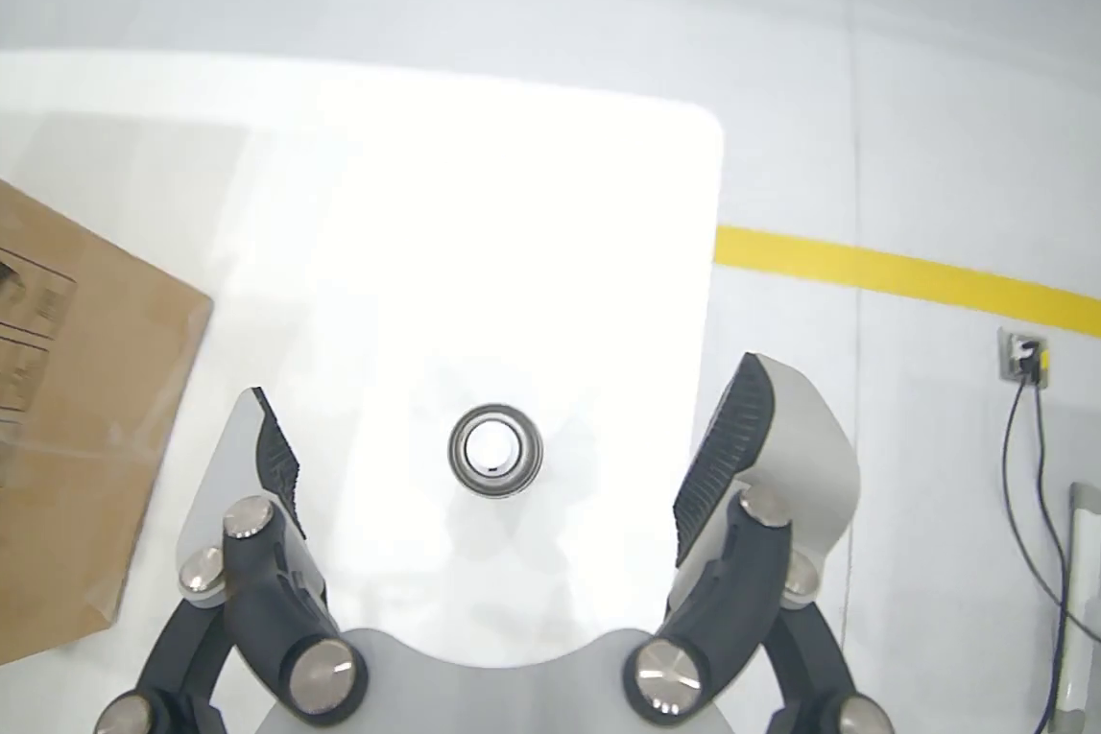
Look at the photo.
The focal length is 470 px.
Quick check: width of the small cylindrical metal socket?
a: 2.4 in b: 5.0 in c: 3.5 in d: 1.7 in

d

Depth of the small cylindrical metal socket from the viewer?
a: 4.0 in b: 7.7 in

b

